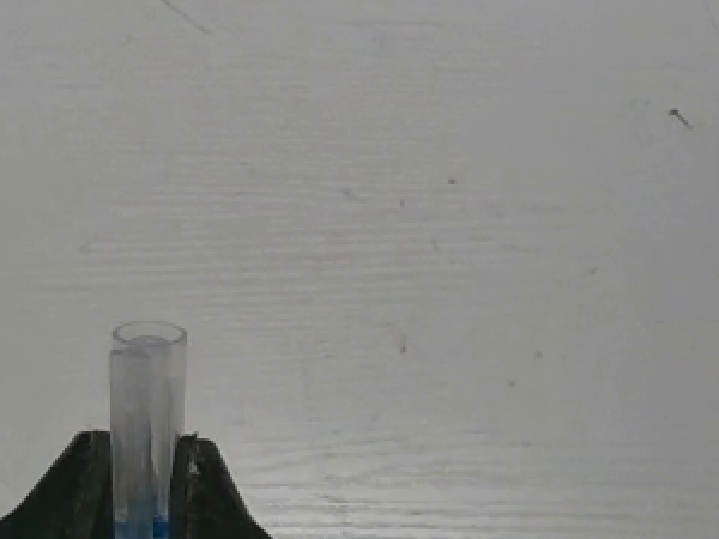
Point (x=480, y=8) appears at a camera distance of 15.2in.
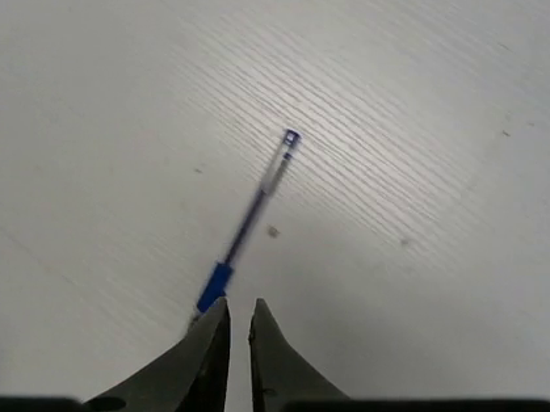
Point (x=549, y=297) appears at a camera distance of 11.0in.
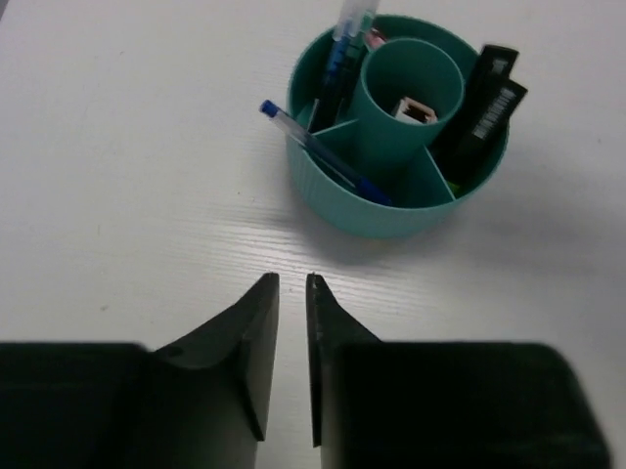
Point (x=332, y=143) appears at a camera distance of 10.1in.
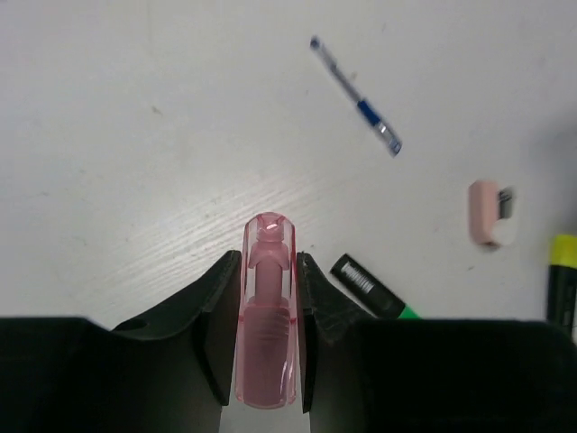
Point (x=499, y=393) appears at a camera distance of 1.2in.
